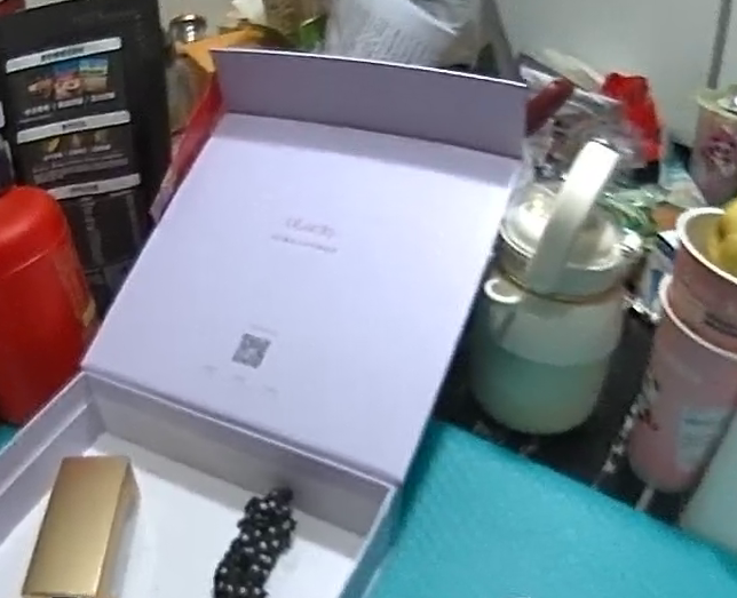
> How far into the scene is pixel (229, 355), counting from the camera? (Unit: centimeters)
40.8cm
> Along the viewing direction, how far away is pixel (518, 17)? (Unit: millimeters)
980mm
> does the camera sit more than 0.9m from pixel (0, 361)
no
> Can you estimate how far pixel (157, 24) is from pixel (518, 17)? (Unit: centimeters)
68.7cm
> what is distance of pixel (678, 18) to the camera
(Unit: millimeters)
855mm
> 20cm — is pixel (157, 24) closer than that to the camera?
no
